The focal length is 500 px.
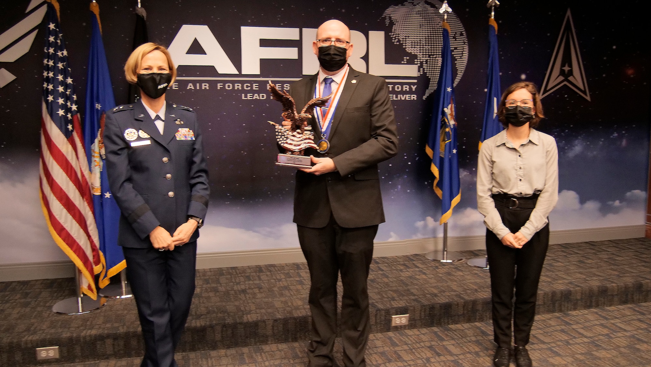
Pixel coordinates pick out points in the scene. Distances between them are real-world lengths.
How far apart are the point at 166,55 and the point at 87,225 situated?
5.87ft

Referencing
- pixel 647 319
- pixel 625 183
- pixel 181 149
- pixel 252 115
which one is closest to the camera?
pixel 181 149

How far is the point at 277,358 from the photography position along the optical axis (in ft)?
9.84

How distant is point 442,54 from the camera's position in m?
4.42

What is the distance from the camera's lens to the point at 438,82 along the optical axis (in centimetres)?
445

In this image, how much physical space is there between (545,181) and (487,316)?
1.30 meters

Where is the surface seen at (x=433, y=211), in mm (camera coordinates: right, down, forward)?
(1052, 270, 4875)

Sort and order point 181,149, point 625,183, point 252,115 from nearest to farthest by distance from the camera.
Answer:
point 181,149, point 252,115, point 625,183

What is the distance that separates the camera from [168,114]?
2.29 m

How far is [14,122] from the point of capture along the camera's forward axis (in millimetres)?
3893

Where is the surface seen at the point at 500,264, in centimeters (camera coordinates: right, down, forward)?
(97, 45, 278)

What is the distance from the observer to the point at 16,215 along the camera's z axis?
13.1 feet

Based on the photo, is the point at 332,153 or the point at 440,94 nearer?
the point at 332,153

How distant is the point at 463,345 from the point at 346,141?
1.63m

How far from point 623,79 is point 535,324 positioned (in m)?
3.07

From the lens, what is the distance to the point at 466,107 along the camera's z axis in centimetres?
482

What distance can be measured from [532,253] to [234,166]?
102 inches

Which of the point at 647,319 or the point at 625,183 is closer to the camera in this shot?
the point at 647,319

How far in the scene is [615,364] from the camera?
114 inches

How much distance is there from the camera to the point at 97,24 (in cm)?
351

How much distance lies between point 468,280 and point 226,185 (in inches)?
86.4

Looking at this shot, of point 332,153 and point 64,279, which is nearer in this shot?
point 332,153

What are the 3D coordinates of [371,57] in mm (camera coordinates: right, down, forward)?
(417, -1149, 4547)
